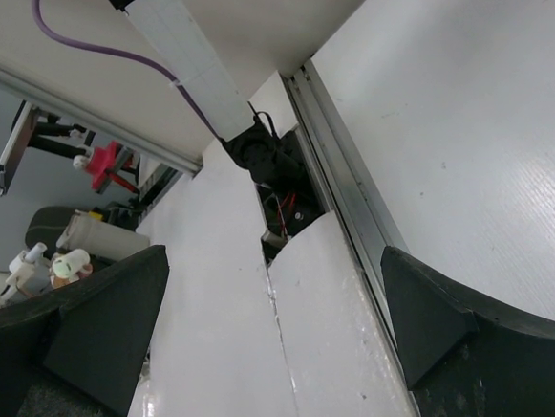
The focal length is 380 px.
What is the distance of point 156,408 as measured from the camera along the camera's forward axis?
0.69 m

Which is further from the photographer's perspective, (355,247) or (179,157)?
(179,157)

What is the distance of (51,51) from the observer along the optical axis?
667 mm

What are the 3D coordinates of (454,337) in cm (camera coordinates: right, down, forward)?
(3.9, 2.9, 8.2)

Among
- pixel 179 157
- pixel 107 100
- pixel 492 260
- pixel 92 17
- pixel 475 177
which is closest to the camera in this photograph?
pixel 492 260

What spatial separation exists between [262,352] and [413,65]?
45.7 centimetres

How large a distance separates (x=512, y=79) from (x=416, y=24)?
0.20 meters

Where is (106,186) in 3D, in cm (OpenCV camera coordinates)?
(-64.3, -8.5, 142.2)

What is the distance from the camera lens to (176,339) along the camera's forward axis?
0.72 m

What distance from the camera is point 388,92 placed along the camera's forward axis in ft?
1.75

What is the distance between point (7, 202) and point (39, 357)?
2851 mm

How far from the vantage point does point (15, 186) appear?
238.2 cm

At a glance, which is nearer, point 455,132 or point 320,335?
point 455,132

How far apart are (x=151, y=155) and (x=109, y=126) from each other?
0.345ft

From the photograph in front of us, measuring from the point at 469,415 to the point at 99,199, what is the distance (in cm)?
280.4

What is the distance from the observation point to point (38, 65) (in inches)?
26.76

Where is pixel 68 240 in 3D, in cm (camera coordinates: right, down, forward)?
(-45.6, 7.0, 82.4)

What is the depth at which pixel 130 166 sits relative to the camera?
143.8 cm

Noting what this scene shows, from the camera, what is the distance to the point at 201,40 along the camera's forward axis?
0.42 meters

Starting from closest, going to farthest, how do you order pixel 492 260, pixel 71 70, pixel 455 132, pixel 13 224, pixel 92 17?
pixel 492 260, pixel 455 132, pixel 92 17, pixel 71 70, pixel 13 224

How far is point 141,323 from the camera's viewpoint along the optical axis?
0.412 feet

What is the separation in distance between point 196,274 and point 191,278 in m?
0.02

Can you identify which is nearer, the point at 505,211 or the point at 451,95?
the point at 505,211
